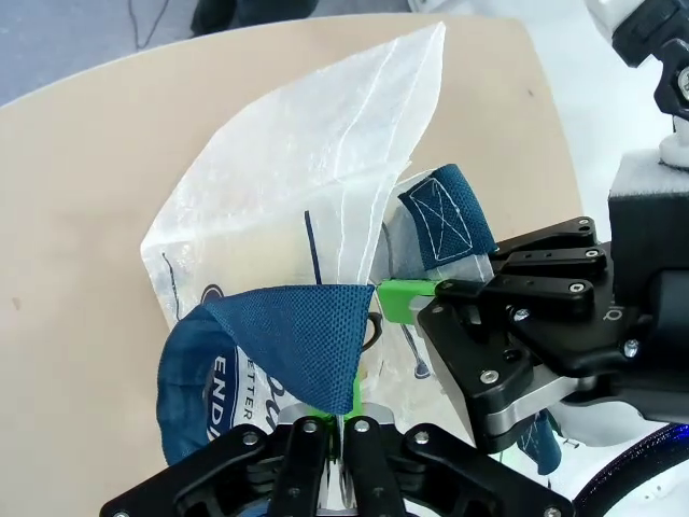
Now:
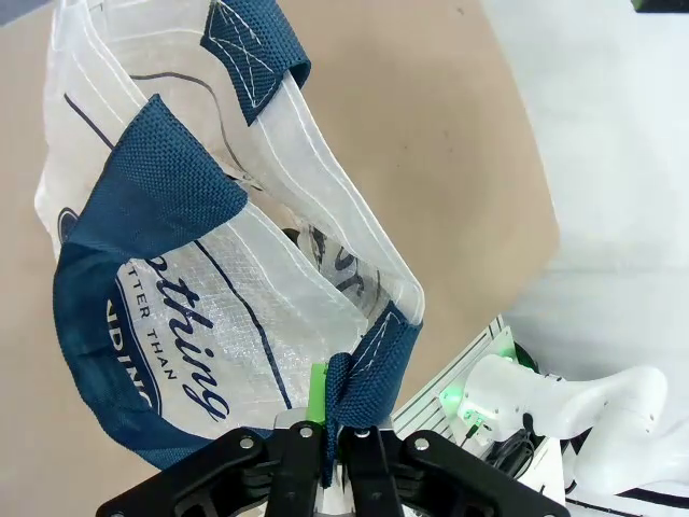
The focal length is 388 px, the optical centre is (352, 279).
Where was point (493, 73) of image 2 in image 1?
[560, 161]
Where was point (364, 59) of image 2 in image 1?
[451, 144]
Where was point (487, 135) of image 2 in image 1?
[548, 222]
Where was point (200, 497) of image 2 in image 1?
on the gripper
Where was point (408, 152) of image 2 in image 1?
hidden
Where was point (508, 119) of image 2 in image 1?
[568, 206]
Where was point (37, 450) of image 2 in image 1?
[101, 465]
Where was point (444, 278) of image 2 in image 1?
hidden
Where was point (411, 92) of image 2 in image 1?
[488, 178]
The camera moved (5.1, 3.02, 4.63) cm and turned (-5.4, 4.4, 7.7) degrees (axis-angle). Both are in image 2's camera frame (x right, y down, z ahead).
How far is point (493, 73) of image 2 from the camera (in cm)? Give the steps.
Match in image 1: (560, 161)
Lens distortion: too large to triangulate
Depth by eye ≈ 53.7 cm
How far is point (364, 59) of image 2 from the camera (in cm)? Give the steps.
Match in image 1: (451, 144)
Lens distortion: too large to triangulate
Depth by eye ≈ 41.8 cm
